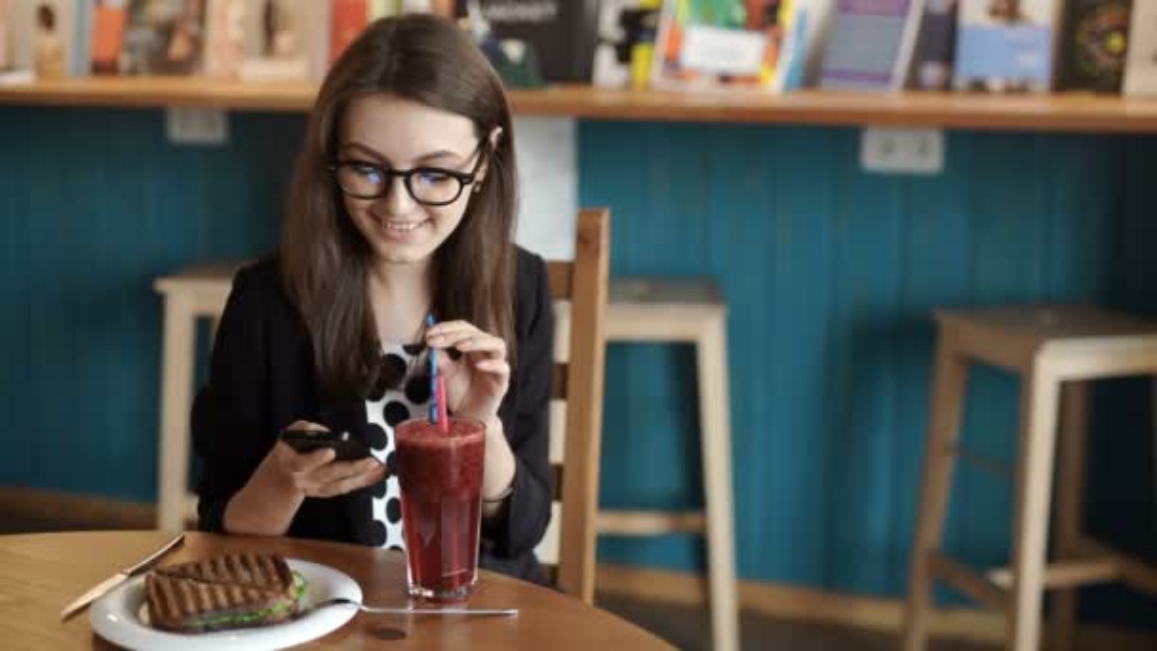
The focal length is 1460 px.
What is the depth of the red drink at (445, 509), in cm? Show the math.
Endpoints: (439, 423), (439, 601)
Actual size ≈ 13.9 cm
Size in pixels = 601 - 423 = 178 px
Depth = focal length × actual size / size in pixels = 1460 × 13.9 / 178 = 114.0 cm
